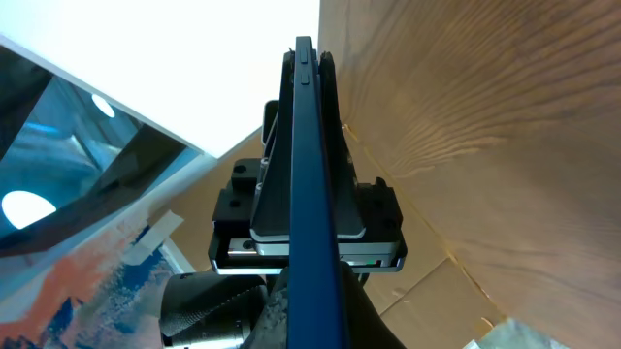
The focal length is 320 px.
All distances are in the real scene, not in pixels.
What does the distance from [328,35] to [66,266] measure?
0.868 m

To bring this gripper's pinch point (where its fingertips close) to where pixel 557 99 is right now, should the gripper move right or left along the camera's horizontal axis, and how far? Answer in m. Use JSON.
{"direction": "right", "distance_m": 0.221}

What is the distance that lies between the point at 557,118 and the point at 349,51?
357mm

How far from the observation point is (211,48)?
45.8 centimetres

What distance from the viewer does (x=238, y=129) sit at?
0.802 metres

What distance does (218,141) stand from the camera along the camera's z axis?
788 millimetres

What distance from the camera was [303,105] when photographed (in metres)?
0.111

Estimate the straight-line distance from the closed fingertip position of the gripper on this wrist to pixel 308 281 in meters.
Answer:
0.026

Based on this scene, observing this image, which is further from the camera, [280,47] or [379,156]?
[379,156]

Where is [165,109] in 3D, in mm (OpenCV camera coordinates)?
(-239, -107, 528)

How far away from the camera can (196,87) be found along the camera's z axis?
0.527 metres

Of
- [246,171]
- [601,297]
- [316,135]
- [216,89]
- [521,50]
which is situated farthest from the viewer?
[216,89]

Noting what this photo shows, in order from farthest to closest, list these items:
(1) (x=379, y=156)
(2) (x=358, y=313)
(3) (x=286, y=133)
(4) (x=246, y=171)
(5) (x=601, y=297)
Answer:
(1) (x=379, y=156) > (5) (x=601, y=297) > (4) (x=246, y=171) > (3) (x=286, y=133) > (2) (x=358, y=313)

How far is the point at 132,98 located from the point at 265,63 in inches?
9.69

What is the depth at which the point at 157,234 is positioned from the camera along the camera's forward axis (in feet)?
2.761

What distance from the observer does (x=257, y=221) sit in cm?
13.1

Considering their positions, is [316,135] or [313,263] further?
[316,135]

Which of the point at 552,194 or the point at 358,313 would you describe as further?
the point at 552,194

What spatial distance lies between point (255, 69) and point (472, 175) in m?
0.418

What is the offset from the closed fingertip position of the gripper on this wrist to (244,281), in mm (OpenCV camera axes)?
(-44, 40, 122)

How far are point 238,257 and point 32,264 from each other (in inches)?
37.78

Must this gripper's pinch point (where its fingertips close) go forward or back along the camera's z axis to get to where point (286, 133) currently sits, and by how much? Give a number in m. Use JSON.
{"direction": "forward", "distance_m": 0.033}

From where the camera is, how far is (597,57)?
0.226 metres

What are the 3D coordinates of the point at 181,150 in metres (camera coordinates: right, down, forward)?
(-0.338, -0.060, 0.846)

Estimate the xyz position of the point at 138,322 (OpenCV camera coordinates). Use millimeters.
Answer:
(-438, 387, 807)

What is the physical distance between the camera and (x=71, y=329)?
31.27 inches

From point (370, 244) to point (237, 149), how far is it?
0.776 metres
